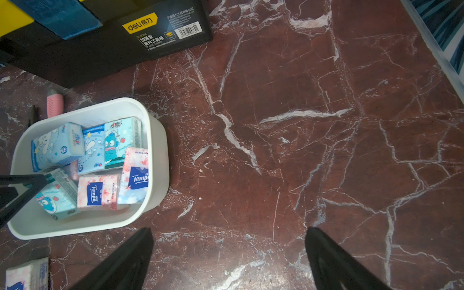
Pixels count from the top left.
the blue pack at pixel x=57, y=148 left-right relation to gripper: Left.
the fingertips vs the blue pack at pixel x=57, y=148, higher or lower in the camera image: Lower.
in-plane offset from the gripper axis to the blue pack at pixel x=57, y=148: Left 267 mm, then down 32 mm.
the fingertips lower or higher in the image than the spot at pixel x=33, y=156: Lower.
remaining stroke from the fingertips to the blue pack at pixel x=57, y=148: 157 mm.
